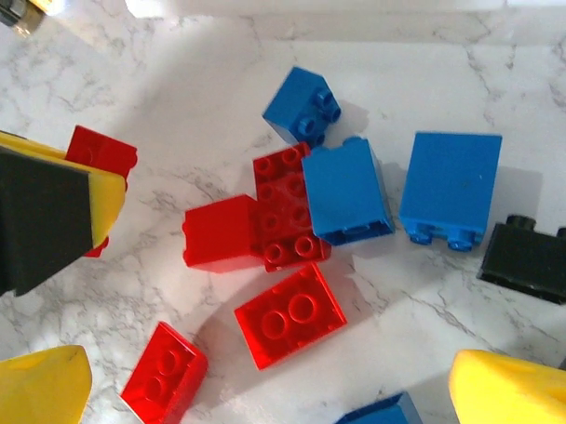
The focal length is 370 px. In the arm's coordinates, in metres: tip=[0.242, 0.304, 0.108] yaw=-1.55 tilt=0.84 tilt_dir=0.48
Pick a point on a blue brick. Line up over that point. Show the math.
Blue brick: at (451, 176)
Where the gripper would land: (358, 354)
Offset right in the image ≈ 0.049 m
Offset up in the image ≈ 0.069 m
Image right, in the arm's axes = (cos(yaw), sin(yaw)) = (cos(-1.55), sin(-1.55)) = (0.021, -1.000)
Image up, in the arm's axes = (-sin(yaw), cos(yaw)) = (1.000, 0.021)
Move = offset right × image right + offset up × image up = 0.049 × (0.021, -1.000) + 0.069 × (1.000, 0.021) = (0.070, -0.048) m
New position = tip + move = (0.242, 0.304) + (0.070, -0.048) = (0.312, 0.256) m
Distance to move = √(0.070² + (-0.048)²) = 0.085 m
Lined up already (within 0.02 m)? 0.085 ≥ 0.02, so no
